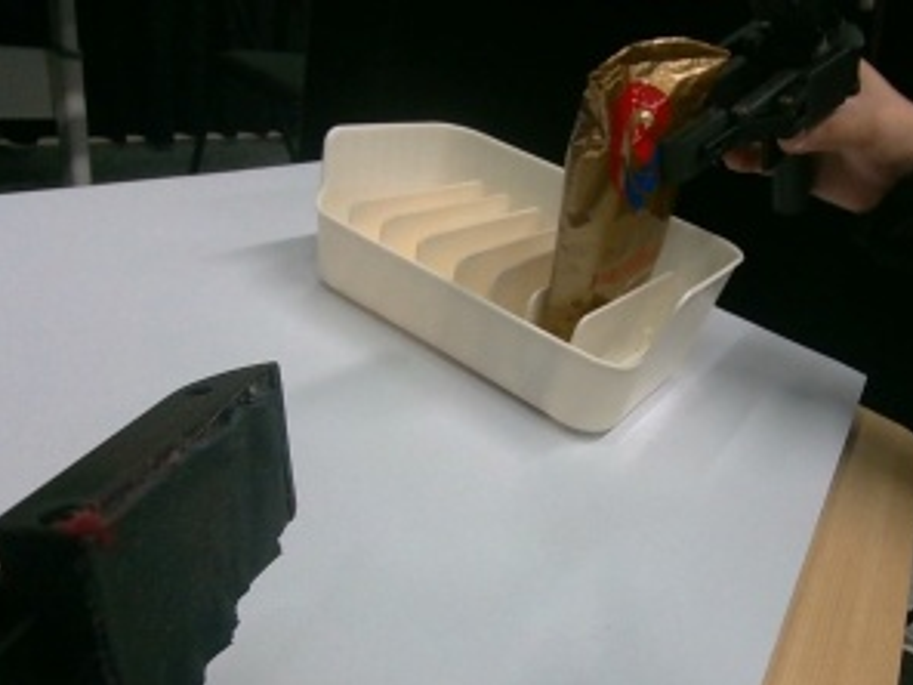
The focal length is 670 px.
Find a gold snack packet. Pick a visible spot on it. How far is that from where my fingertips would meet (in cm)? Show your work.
Where the fingertips would meet: pixel (606, 415), depth ≈ 11.4 cm
Gold snack packet: pixel (646, 87), depth ≈ 32.2 cm
Forward = object depth − fingertip depth = 32.2 − 11.4 = 20.8 cm
Right of the fingertips ≈ 3.7 cm
Down from the fingertips ≈ -14.4 cm
Distance = √(forward² + right² + down²) = √(20.8² + 3.7² + (-14.4)²) = 25.6 cm
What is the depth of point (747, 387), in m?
0.462
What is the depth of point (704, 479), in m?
0.355
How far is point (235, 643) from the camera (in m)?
0.211
